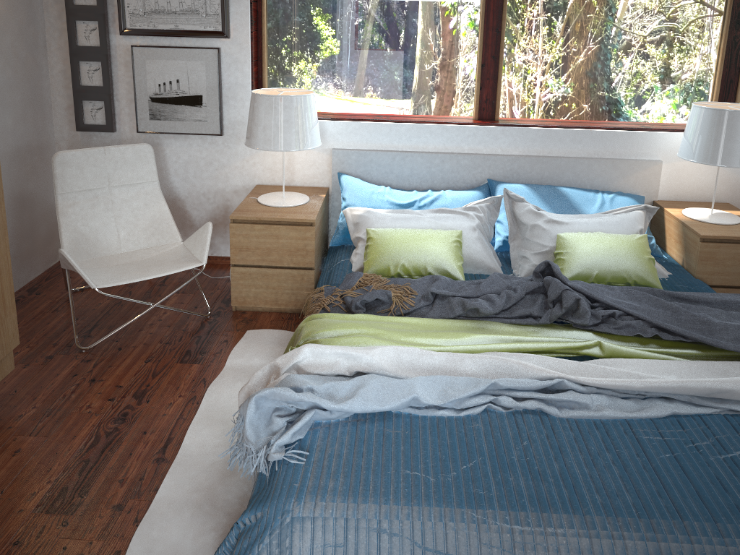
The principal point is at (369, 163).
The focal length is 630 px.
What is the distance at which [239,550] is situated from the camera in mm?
1531

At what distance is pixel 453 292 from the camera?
2.53 metres

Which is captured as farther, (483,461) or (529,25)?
(529,25)

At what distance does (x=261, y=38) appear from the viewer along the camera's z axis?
12.1 ft

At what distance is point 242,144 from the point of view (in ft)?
12.1

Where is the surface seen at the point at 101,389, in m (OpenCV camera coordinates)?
(-1.08, 0.91, 2.54)

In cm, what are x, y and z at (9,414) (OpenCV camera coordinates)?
(-136, 94, 237)

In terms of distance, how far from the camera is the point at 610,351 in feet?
7.31

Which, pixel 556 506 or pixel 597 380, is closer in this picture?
pixel 556 506

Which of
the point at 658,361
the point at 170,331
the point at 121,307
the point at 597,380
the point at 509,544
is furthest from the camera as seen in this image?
the point at 121,307

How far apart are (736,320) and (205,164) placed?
2771 millimetres

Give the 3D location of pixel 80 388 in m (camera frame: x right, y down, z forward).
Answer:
(-1.17, 0.91, 2.54)

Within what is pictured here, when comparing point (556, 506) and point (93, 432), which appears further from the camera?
point (93, 432)

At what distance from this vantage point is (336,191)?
3.68 metres

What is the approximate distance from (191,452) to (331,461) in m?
0.69

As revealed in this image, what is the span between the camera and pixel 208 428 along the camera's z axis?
7.50ft

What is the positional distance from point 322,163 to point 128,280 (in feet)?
4.26

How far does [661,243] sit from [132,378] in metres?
2.77

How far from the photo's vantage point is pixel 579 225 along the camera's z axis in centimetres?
307

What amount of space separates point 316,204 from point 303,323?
3.35 feet

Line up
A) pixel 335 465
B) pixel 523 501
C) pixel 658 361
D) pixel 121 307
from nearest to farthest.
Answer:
1. pixel 523 501
2. pixel 335 465
3. pixel 658 361
4. pixel 121 307

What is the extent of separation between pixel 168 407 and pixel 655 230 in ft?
8.85

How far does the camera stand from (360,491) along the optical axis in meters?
1.62
